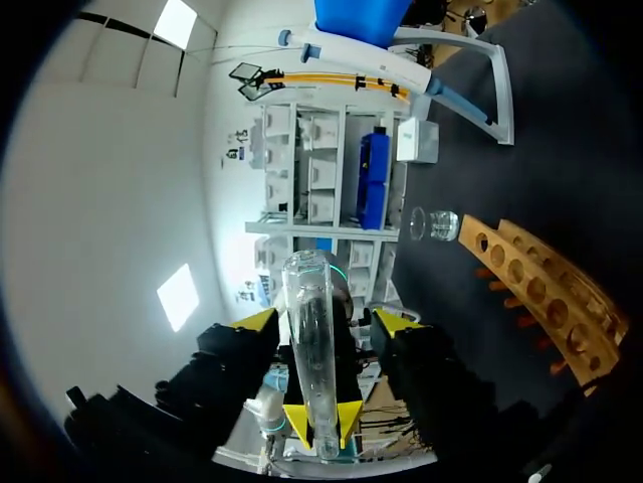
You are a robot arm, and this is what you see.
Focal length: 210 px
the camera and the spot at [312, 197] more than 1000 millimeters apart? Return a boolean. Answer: True
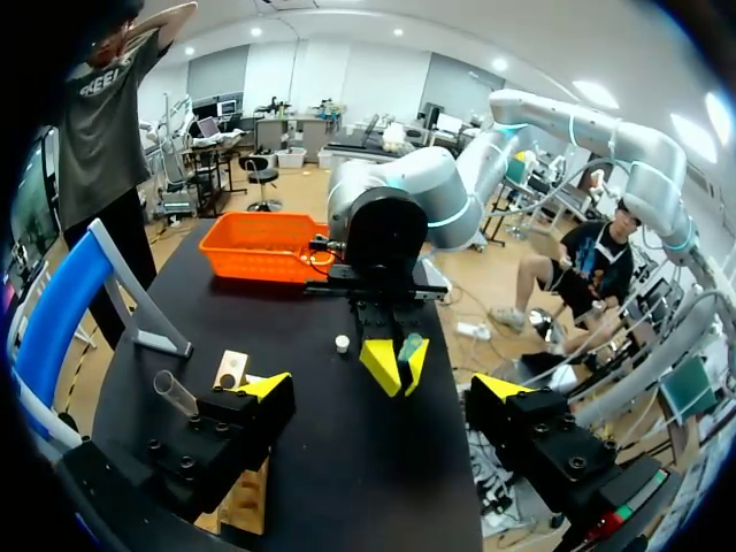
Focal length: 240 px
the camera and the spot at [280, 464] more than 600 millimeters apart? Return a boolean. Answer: False
